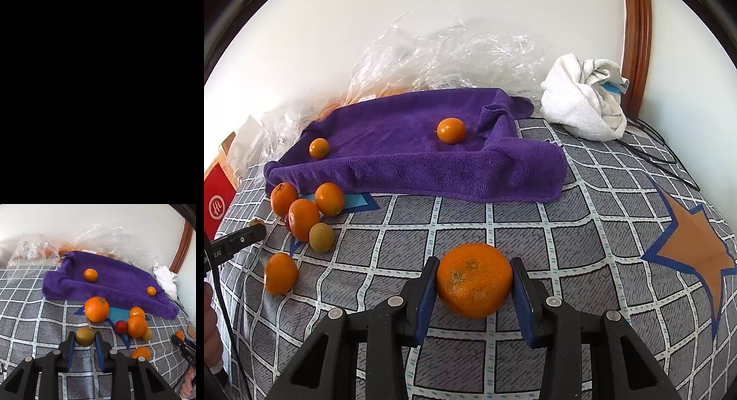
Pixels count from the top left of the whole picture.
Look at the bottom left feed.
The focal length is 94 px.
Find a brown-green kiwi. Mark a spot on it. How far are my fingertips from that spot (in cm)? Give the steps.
Where the fingertips would meet: at (84, 334), depth ≈ 13.1 cm
Brown-green kiwi: at (84, 337), depth ≈ 10.7 cm
Forward = object depth - fingertip depth = 10.7 - 13.1 = -2.4 cm
Right of the fingertips ≈ 0.0 cm
Down from the fingertips ≈ -0.3 cm
Total distance = √(forward² + right² + down²) = √((-2.4)² + 0.0² + (-0.3)²) = 2.4 cm
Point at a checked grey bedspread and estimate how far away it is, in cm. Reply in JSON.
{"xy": [14, 317], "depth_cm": 13.2}
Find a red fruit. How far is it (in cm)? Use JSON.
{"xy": [120, 327], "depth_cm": 14.5}
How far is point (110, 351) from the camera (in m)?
0.076
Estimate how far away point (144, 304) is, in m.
0.183
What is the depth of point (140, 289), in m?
0.258
